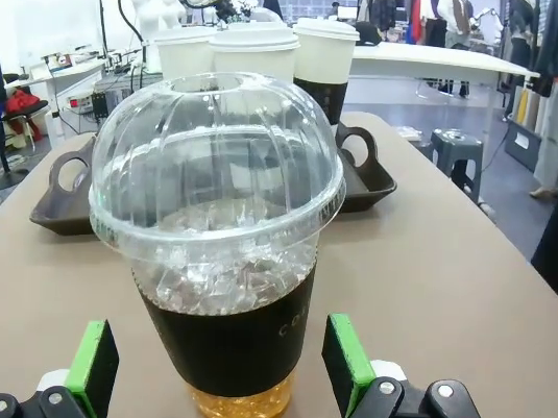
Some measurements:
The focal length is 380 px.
Q1. I need to know which is nearer the camera, pixel (33,243) or the cup located at (219,251).
A1. The cup located at (219,251).

Q2. hey which is further back, pixel (185,403) or pixel (204,318)
A2. Pixel (185,403).

Q3. Pixel (11,118) is less than 1 m from camera, true? True or false?
A3. False.

Q4. camera distance: pixel (86,16) less than pixel (34,123)? True or false?
A4. True.

Q5. Estimate how far from the lens pixel (412,136) is. Give it in m.
A5. 1.885 m.

Q6. What is the direct line distance between pixel (33,243) and the cup located at (219,251), in m?
A6. 0.344 m.

